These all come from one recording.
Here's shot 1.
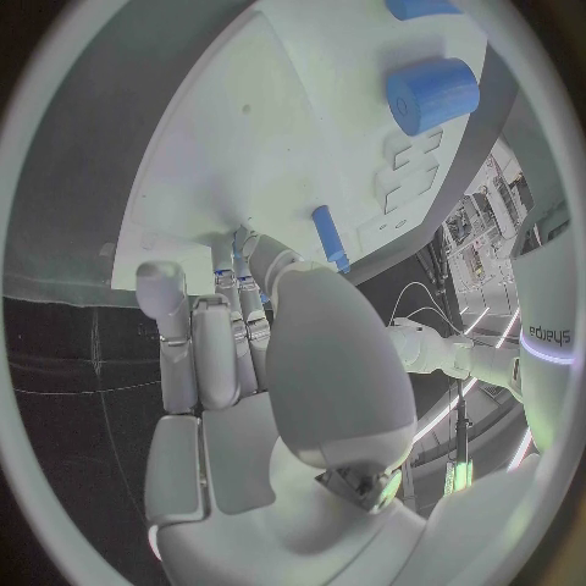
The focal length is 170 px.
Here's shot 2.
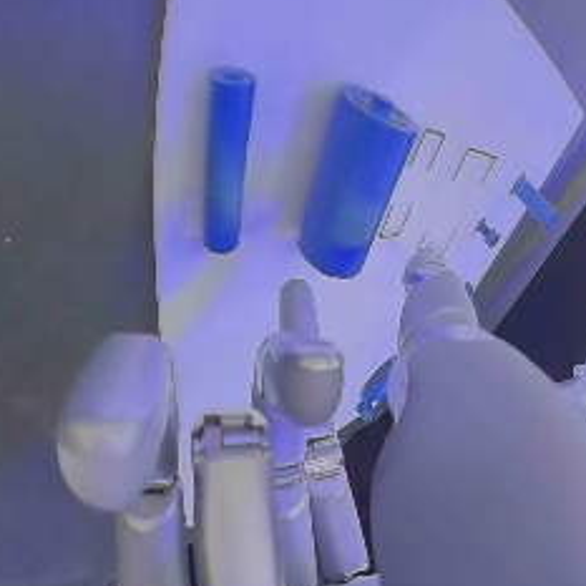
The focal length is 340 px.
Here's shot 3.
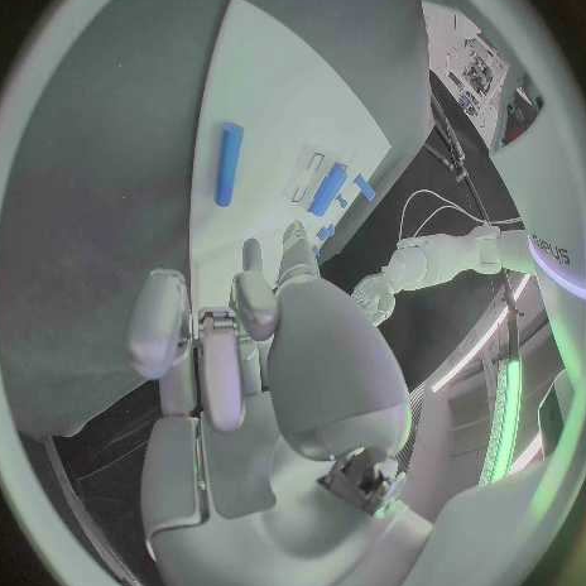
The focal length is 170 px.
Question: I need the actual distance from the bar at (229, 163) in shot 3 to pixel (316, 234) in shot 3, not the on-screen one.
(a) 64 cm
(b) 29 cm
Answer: (b) 29 cm

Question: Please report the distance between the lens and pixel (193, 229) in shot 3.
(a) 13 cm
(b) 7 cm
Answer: (a) 13 cm

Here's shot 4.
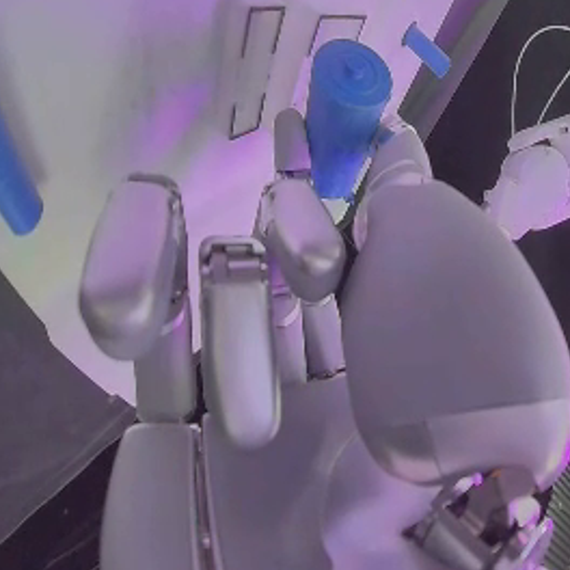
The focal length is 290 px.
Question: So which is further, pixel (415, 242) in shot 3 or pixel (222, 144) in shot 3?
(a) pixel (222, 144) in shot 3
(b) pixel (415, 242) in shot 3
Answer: (b) pixel (415, 242) in shot 3

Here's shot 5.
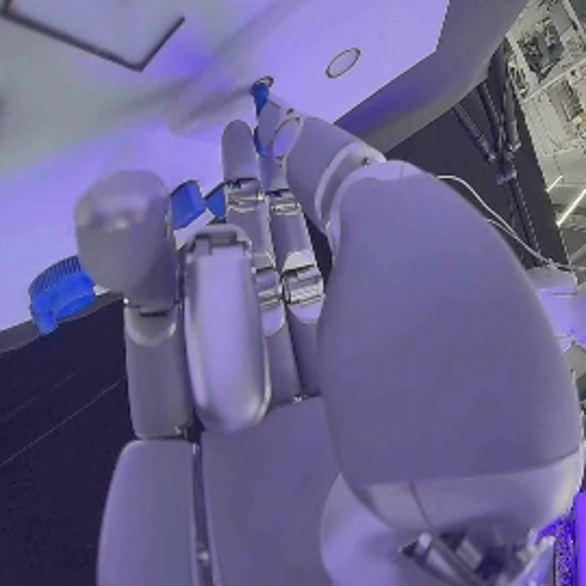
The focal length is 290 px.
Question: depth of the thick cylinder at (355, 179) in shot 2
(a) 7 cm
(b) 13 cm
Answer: (b) 13 cm

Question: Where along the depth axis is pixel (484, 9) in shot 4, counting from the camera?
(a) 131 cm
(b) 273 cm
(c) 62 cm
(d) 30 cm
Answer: (d) 30 cm

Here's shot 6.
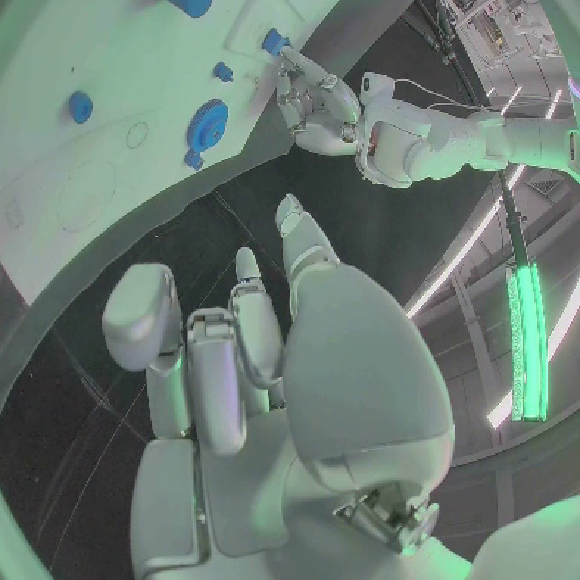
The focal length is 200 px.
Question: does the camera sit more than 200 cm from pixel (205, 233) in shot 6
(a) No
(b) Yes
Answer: (a) No

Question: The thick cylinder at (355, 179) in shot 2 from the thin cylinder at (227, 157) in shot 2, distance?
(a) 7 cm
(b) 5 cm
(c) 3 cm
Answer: (b) 5 cm

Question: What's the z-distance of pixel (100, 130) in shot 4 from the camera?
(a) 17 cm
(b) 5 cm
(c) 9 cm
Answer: (c) 9 cm

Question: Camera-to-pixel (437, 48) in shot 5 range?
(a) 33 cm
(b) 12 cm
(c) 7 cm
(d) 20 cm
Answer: (d) 20 cm

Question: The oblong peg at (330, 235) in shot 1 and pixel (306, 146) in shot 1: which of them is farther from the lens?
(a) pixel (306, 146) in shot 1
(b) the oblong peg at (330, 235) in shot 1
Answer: (b) the oblong peg at (330, 235) in shot 1

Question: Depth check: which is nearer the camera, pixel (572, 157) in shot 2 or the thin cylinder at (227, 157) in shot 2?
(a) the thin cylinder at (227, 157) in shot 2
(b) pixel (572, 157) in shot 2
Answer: (a) the thin cylinder at (227, 157) in shot 2

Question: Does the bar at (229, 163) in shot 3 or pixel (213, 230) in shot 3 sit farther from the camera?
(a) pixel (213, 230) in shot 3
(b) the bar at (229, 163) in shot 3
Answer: (a) pixel (213, 230) in shot 3

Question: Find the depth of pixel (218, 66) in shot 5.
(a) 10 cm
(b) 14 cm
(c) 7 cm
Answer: (a) 10 cm

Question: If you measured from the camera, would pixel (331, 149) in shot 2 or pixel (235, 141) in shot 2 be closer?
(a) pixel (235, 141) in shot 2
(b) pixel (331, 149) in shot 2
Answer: (a) pixel (235, 141) in shot 2

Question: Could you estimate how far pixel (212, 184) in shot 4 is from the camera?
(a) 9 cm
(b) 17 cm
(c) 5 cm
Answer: (b) 17 cm

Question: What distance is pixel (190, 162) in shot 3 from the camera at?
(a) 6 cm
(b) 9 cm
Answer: (b) 9 cm

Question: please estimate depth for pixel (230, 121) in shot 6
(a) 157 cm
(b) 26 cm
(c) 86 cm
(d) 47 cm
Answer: (b) 26 cm

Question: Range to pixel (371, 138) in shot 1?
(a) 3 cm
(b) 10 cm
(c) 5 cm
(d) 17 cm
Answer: (b) 10 cm

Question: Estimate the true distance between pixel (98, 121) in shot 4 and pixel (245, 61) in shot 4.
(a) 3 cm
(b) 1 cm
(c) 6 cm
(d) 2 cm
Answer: (c) 6 cm

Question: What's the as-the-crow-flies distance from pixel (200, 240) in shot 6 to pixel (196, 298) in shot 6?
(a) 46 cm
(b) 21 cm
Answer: (b) 21 cm

